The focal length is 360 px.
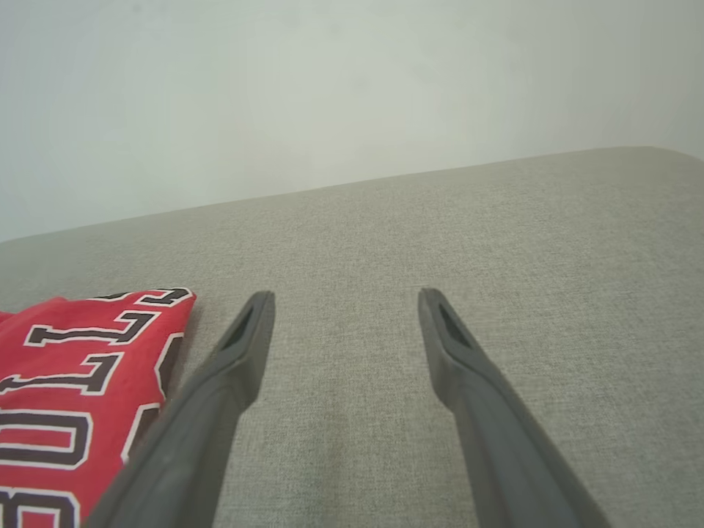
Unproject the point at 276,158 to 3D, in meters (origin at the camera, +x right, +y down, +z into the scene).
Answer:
(-0.126, -0.178, 0.627)

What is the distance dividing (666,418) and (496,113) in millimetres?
528

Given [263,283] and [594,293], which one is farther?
[263,283]

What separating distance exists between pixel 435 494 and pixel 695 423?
11.9cm

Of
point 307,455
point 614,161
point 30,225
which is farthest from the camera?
point 30,225

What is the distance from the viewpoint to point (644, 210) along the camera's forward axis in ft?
0.927

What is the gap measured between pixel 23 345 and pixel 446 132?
57.8 centimetres

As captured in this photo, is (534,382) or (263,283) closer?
(534,382)

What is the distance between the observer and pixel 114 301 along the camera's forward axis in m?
0.226

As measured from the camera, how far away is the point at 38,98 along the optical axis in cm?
60.0

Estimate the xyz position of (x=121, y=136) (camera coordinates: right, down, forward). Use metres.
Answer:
(-0.389, -0.216, 0.622)

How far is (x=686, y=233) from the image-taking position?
24.8 centimetres

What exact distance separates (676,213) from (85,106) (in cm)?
80.0

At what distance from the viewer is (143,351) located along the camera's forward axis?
0.643 ft

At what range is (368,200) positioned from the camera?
386 mm

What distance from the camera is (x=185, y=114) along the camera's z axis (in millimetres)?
601

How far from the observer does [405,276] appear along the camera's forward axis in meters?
0.252
